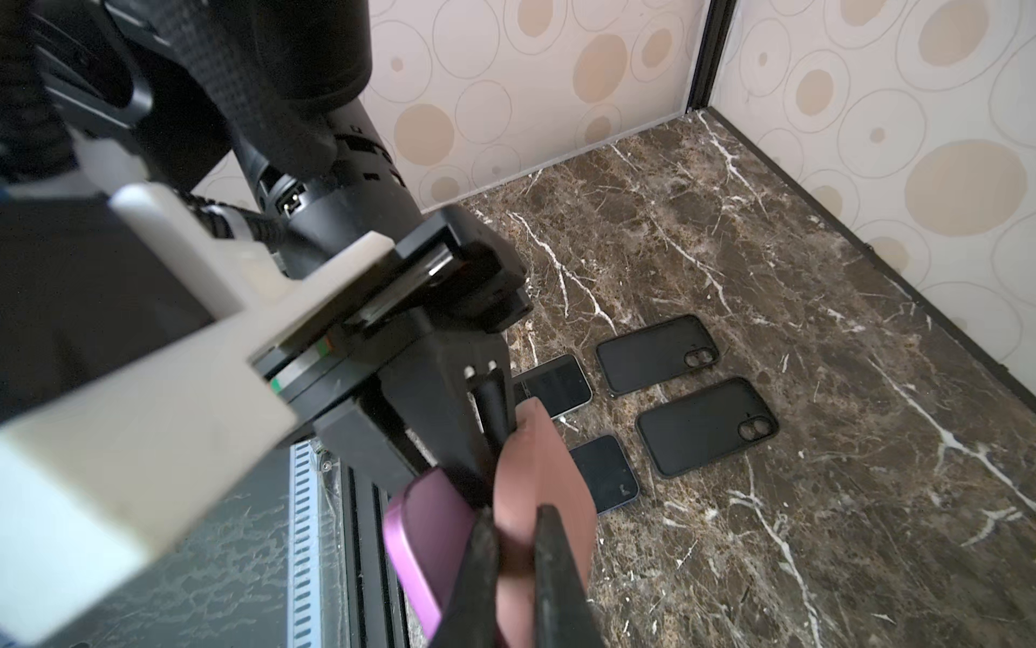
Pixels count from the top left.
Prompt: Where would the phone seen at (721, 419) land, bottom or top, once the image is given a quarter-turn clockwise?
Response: bottom

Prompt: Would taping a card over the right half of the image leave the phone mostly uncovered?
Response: no

